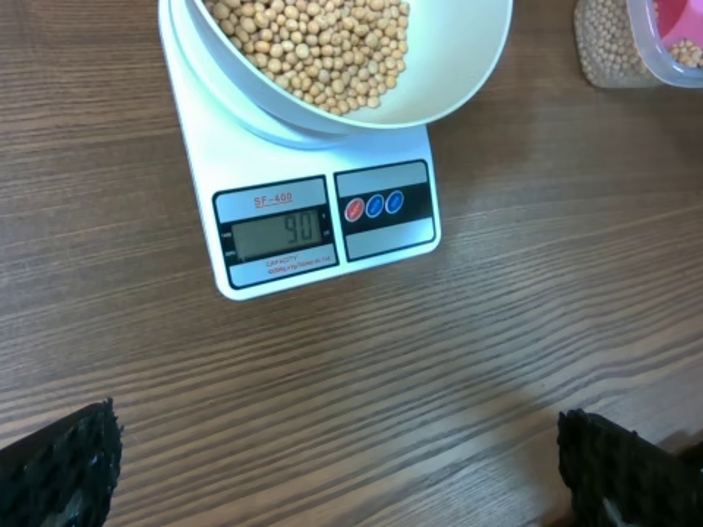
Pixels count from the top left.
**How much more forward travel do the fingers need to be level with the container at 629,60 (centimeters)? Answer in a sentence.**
Along the tool axis, the container at 629,60 sits beyond the tool tip by 31.7 centimeters.

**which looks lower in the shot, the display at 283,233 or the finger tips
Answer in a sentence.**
In the shot, the finger tips appear lower than the display at 283,233.

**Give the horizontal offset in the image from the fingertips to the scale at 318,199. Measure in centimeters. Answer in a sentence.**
Compared with the fingertips, the scale at 318,199 sits off to the side by 2.0 centimeters to the left.

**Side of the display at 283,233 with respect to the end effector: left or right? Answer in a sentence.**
The lateral correction needed for the display at 283,233 is to the left.

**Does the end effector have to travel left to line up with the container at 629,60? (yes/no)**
No

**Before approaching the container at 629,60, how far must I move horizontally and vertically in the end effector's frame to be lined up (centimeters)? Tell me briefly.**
Move 20.9 centimeters to the right and 5.4 centimeters up.

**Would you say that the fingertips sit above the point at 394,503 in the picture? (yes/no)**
Yes.

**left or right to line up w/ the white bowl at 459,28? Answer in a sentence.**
To grasp the white bowl at 459,28, the jaws have to slide right.

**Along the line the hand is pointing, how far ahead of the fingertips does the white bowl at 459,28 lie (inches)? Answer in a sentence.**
In the pointing direction, the distance still to close between the jaws and the white bowl at 459,28 is 8.7 inches.

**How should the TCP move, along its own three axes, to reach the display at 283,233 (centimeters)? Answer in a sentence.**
Shift 3.9 centimeters to the left, 3.3 centimeters down and 18.4 centimeters forward.

